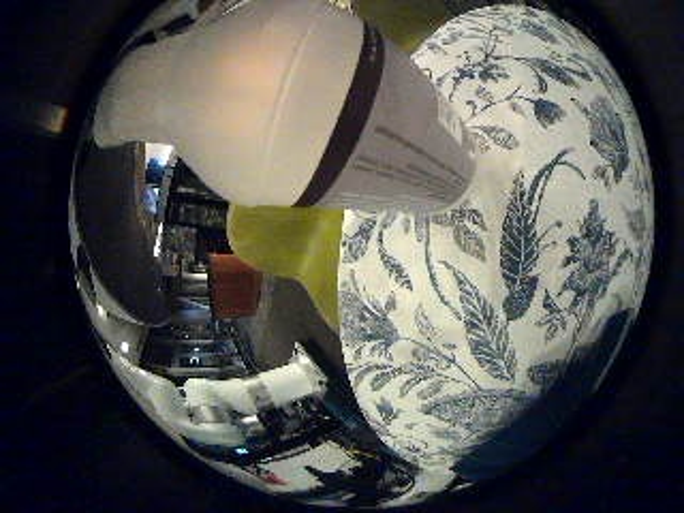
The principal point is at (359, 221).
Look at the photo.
Of pixel x=234, y=234 and pixel x=490, y=105, the lower depth value goes to pixel x=490, y=105.
Looking through the camera, pixel x=454, y=261 is about 113 mm away.
In this image, the depth of pixel x=291, y=242 is roughly 725 mm.
Along the camera's viewing axis, pixel x=349, y=336 is 162 mm out.
Relative to pixel x=505, y=165, pixel x=255, y=336 is further back by 2402 mm.
Measured point to point, pixel x=349, y=336 and pixel x=255, y=336 are 4093 mm apart.
The distance separating pixel x=291, y=242 and pixel x=234, y=234 is roughly 266 mm.
